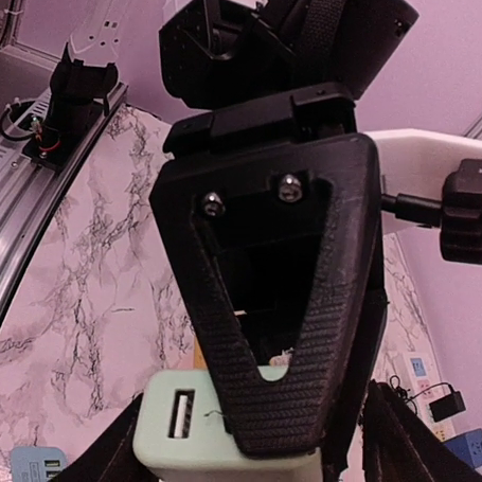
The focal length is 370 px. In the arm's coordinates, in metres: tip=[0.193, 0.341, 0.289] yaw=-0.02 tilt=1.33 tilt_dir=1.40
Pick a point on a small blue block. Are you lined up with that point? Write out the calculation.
Small blue block: at (33, 463)
Spot straight below the gripper: (258, 410)
Gap right in the image ~ -0.059 m
Gap up in the image ~ -0.003 m
Image right, in the arm's axes = (cos(yaw), sin(yaw)) = (cos(-0.02), sin(-0.02)) = (1.000, -0.020)
Image up, in the arm's axes = (-sin(yaw), cos(yaw)) = (0.020, 1.000)
Move = gap right * image right + gap up * image up = -0.059 * (1.000, -0.020) + (-0.003) * (0.020, 1.000) = (-0.059, -0.002) m
New position = tip + move = (0.193, 0.341) + (-0.059, -0.002) = (0.134, 0.339) m
Length of the move = sqrt((-0.059)**2 + (-0.002)**2) = 0.059 m
Lined up (within 0.02 m)? 0.059 >= 0.02, so no
